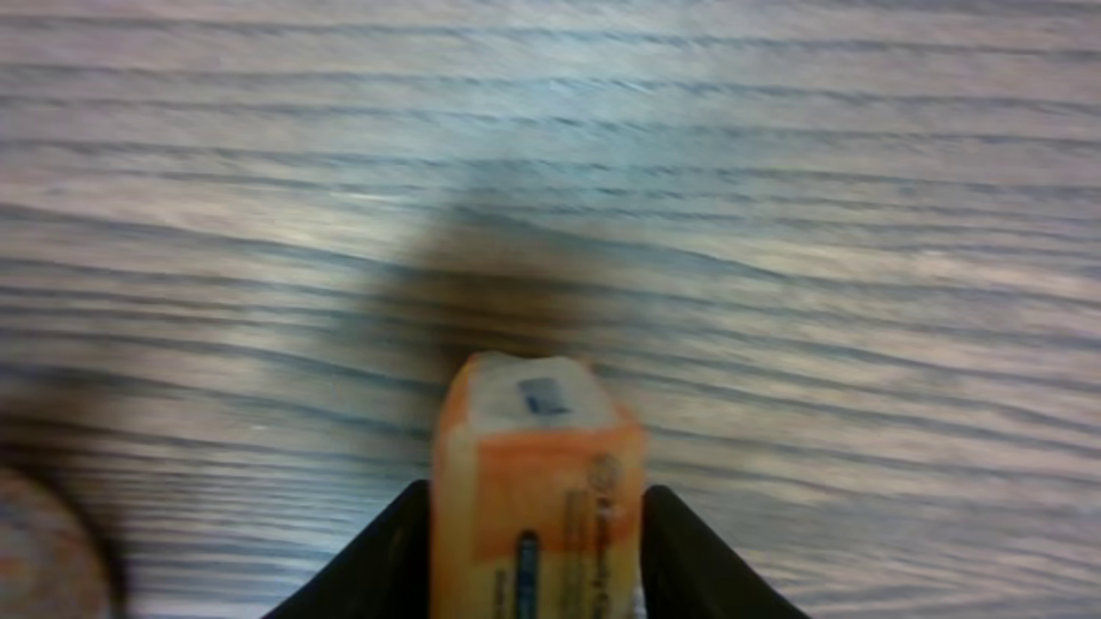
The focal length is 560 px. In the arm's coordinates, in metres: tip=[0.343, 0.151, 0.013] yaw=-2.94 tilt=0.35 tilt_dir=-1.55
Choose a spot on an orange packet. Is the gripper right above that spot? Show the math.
Orange packet: pixel (541, 444)
Spot straight below the gripper: (544, 511)
Offset right in the image ~ -0.002 m
Offset up in the image ~ 0.019 m
Image right, in the arm's axes = (cos(yaw), sin(yaw)) = (cos(-2.94), sin(-2.94)) = (-0.980, -0.200)
Image up, in the arm's axes = (-sin(yaw), cos(yaw)) = (0.200, -0.980)
Move = offset right * image right + offset up * image up = -0.002 * (-0.980, -0.200) + 0.019 * (0.200, -0.980) = (0.006, -0.018) m
New position = tip + move = (0.343, 0.151) + (0.006, -0.018) = (0.349, 0.133) m
Length of the move = sqrt(0.006**2 + (-0.018)**2) = 0.019 m
Lined up (within 0.02 m)? 0.019 < 0.02, so yes
